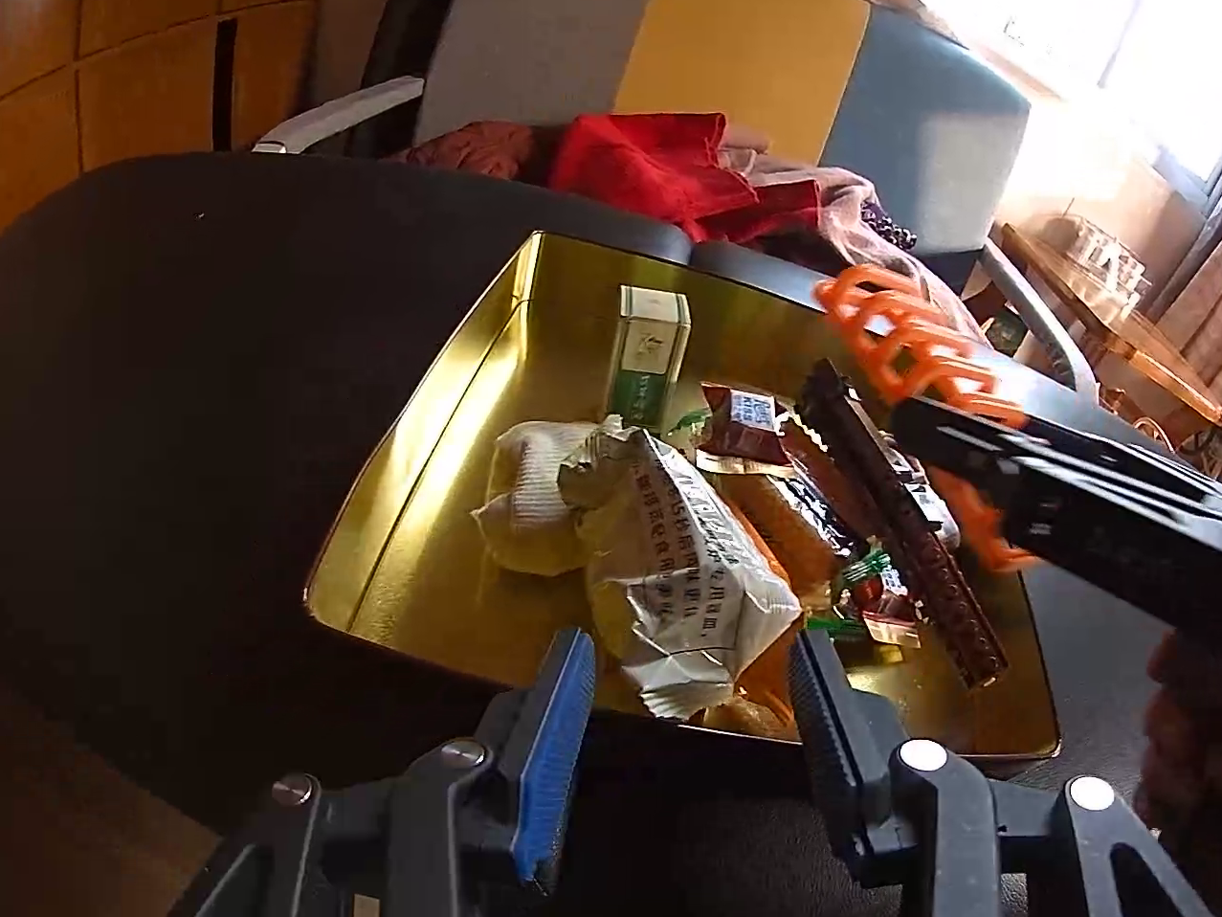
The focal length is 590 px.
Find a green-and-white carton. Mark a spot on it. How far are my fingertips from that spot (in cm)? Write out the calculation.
Where the fingertips would meet: pixel (688, 639), depth ≈ 13.1 cm
Green-and-white carton: pixel (651, 354), depth ≈ 24.9 cm
Ahead = object depth - fingertip depth = 24.9 - 13.1 = 11.8 cm
Right of the fingertips ≈ -1.6 cm
Down from the fingertips ≈ -9.1 cm
Distance = sqrt(ahead^2 + right^2 + down^2) = sqrt(11.8^2 + (-1.6)^2 + (-9.1)^2) = 15.0 cm
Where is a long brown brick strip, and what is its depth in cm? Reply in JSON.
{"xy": [904, 526], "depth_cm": 21.9}
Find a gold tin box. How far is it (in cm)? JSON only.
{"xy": [435, 440], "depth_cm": 25.4}
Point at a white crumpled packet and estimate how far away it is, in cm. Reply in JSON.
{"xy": [694, 574], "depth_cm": 16.0}
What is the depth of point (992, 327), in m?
1.33
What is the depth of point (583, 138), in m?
0.71
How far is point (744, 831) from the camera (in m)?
0.19
